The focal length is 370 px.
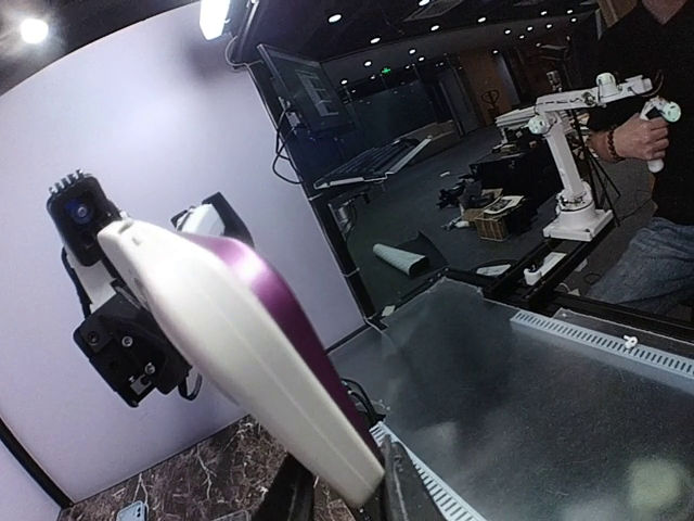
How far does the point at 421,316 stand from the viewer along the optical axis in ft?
2.89

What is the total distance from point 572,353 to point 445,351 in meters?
0.26

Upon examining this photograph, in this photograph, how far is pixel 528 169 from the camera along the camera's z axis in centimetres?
309.6

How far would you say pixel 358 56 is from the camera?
4669mm

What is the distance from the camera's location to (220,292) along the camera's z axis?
0.06m

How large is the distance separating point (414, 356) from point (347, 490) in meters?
0.70

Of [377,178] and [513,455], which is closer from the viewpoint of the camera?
[513,455]

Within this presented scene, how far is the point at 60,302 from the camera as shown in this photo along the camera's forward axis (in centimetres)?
66.9

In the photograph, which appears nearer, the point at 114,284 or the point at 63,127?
the point at 114,284

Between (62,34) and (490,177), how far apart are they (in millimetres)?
4305

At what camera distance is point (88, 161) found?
25.94 inches

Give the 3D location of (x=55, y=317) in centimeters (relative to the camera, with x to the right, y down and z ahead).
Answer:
(-63.8, 12.4, 66.8)

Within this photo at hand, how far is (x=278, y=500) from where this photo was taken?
0.06 m

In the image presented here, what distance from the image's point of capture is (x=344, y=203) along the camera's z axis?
86.3 cm

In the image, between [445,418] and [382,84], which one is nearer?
[445,418]

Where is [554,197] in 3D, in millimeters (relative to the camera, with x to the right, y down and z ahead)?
(2120, -640, 3189)

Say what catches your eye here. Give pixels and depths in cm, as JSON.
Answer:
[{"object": "white case", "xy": [239, 337], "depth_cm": 5.6}]

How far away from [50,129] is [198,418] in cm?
76.1
